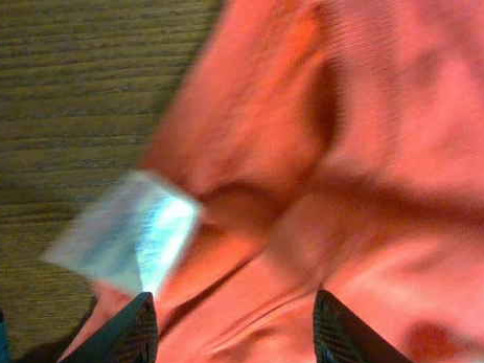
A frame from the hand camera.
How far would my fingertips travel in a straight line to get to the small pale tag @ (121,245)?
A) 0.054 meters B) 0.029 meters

A) 0.054 meters

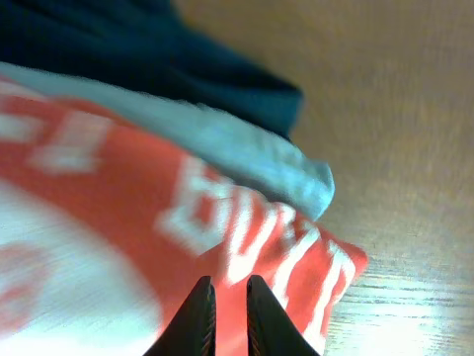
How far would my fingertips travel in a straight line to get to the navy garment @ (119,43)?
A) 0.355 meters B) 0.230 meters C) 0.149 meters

C) 0.149 meters

